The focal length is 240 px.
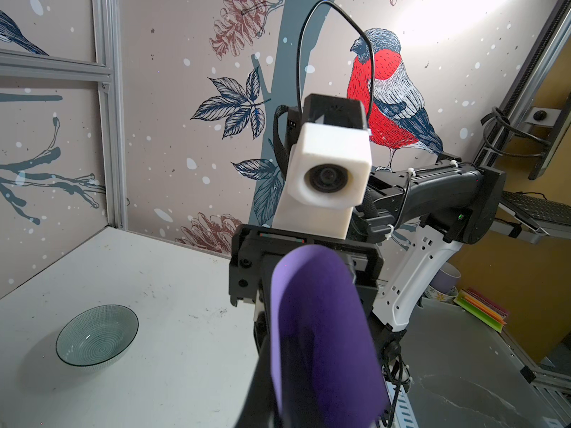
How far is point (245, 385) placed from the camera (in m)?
0.462

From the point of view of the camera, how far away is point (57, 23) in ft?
1.626

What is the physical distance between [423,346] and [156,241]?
0.816 metres

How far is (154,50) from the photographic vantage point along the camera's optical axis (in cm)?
60.5

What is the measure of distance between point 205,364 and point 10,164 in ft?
1.814

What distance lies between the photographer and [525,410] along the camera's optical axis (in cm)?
55.9

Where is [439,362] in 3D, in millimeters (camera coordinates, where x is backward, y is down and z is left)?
(-616, 351, -389)

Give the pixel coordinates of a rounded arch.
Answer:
(321, 333)

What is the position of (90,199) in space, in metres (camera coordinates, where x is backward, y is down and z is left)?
(-0.720, -0.042, 0.585)

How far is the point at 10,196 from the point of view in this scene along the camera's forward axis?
50.4cm

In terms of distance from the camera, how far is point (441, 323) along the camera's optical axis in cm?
74.3

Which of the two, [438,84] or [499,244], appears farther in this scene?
[499,244]

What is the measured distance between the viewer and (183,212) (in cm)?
79.1

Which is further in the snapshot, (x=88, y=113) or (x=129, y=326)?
(x=88, y=113)

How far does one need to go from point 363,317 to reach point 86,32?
32.22 inches

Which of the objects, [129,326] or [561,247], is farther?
[561,247]

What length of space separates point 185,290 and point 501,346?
91.9 cm

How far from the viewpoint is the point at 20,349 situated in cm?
42.0
